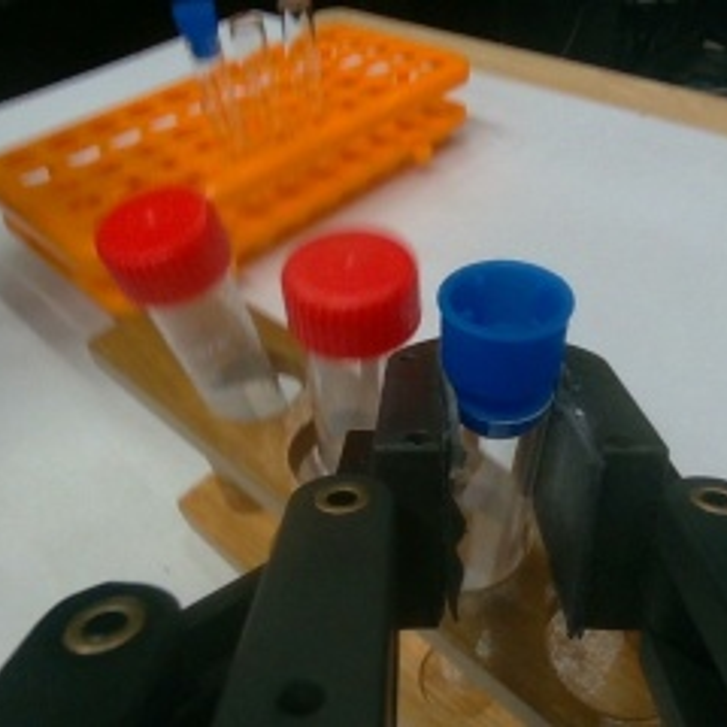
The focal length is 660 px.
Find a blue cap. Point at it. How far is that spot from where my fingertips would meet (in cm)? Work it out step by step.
Where the fingertips would meet: pixel (478, 413), depth ≈ 11.2 cm
Blue cap: pixel (504, 301), depth ≈ 7.4 cm
Ahead = object depth − fingertip depth = 7.4 − 11.2 = -3.8 cm
Right of the fingertips ≈ 0.0 cm
Down from the fingertips ≈ -1.5 cm
Distance = √(ahead² + right² + down²) = √((-3.8)² + 0.0² + (-1.5)²) = 4.1 cm
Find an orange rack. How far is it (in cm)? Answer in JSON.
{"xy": [146, 143], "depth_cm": 33.1}
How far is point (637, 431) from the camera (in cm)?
7.6
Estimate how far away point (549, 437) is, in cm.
8.4
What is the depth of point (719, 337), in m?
0.269
